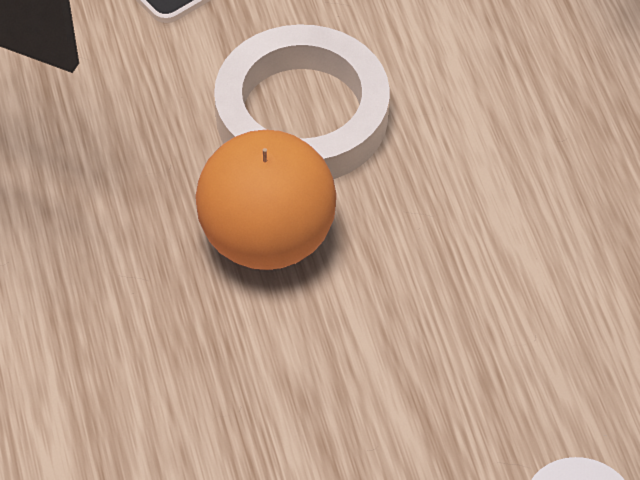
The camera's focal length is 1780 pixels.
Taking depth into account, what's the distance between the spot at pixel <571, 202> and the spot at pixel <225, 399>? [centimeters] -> ~25.3 cm.
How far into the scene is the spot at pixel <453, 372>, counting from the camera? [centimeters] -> ~103.6 cm.
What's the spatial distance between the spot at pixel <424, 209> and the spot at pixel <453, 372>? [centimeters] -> ~11.7 cm.
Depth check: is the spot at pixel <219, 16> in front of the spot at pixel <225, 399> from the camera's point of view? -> No.
